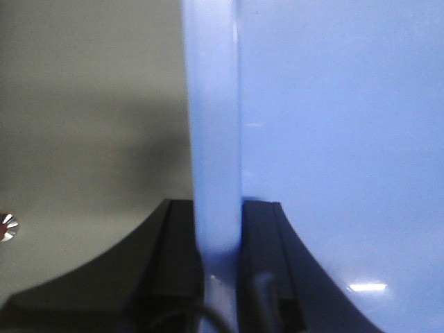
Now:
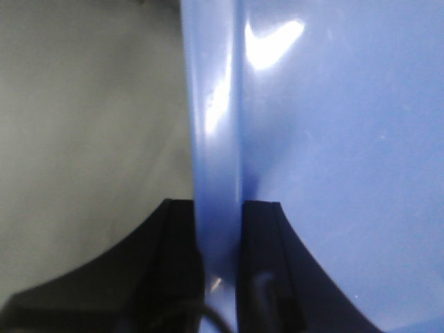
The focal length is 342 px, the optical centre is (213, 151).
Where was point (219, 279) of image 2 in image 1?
moved
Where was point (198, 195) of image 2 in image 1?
moved
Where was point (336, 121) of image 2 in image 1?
[344, 95]
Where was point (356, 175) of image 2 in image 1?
[362, 148]
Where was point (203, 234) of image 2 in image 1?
moved
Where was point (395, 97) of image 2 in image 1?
[400, 74]
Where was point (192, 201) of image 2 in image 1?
on the gripper
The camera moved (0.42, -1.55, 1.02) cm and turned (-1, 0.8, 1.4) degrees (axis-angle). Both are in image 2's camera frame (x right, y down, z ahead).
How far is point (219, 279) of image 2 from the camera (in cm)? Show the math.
Same point in image 1: it moved, so can't triangulate
Depth ≈ 9.8 cm
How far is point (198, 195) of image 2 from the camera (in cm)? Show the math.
Same point in image 1: it moved, so can't triangulate
Depth ≈ 9.6 cm
